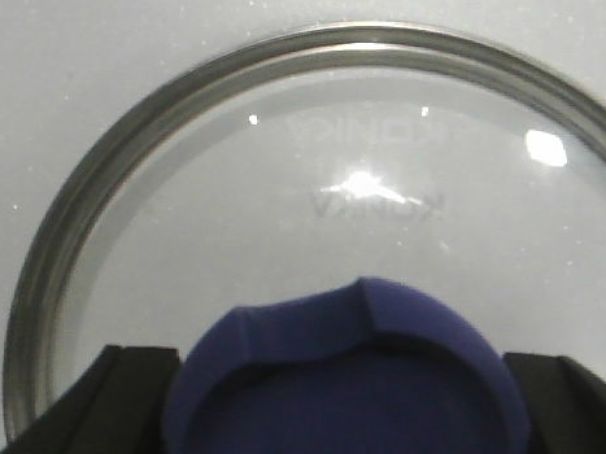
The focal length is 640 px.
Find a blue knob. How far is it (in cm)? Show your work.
Position in the image: (347, 423)
Opposite edges: (164, 441), (528, 424)
Span in the image = √((528 - 164)² + (441 - 424)²) = 364 px
True span ≈ 5.2 cm
Distance = focal length × true span / span in the image = 640 × 5.2 / 364 = 9.1 cm
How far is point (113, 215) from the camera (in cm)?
16.0
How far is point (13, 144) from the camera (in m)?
0.161
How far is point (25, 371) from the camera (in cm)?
15.7
